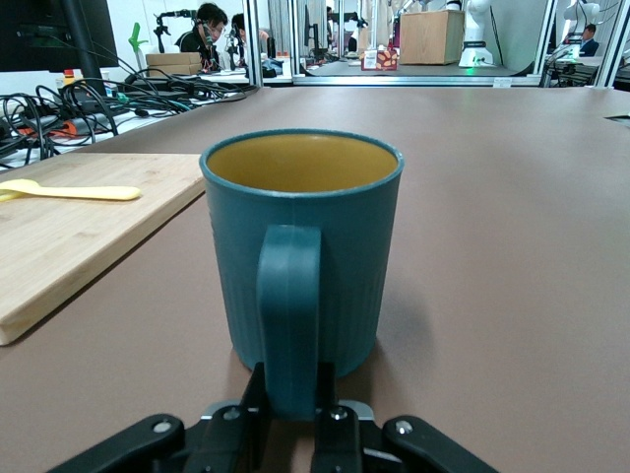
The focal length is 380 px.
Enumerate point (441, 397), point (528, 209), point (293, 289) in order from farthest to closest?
point (528, 209)
point (441, 397)
point (293, 289)

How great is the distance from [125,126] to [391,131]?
1.798ft

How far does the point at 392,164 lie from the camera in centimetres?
16.3

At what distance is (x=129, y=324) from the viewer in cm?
20.8

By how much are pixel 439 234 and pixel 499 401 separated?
16.2cm

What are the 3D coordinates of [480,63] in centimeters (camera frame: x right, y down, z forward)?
(104.3, -113.2, 242.5)

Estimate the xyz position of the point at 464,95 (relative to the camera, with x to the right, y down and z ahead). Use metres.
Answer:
(0.438, -0.435, 1.137)

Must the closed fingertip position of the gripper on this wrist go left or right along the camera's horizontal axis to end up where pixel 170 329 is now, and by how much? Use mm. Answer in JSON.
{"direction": "left", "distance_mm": 69}

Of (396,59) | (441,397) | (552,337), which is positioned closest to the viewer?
(441,397)

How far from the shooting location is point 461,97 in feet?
3.586

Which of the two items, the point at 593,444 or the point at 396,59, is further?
the point at 396,59

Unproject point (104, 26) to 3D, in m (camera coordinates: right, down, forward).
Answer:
(-0.587, -0.590, 1.041)

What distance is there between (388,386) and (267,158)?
11.6 centimetres

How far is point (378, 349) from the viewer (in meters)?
0.188

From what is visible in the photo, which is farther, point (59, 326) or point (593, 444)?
point (59, 326)

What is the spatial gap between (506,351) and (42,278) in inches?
10.24

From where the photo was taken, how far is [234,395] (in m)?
0.165

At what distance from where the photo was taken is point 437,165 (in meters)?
0.477

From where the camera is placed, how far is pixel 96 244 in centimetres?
26.3

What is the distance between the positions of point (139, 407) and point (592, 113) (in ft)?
3.262

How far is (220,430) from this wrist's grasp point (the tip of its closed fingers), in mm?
58

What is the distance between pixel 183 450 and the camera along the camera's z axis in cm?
10.8

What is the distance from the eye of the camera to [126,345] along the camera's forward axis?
0.194 meters

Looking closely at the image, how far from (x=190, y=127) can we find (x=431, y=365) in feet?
2.300

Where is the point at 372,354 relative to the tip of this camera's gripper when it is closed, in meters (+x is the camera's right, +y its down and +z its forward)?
(0.037, -0.007, 0.021)

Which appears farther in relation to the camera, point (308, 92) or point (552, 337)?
point (308, 92)

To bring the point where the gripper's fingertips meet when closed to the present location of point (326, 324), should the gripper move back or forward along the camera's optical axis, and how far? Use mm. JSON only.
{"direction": "back", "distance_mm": 21}
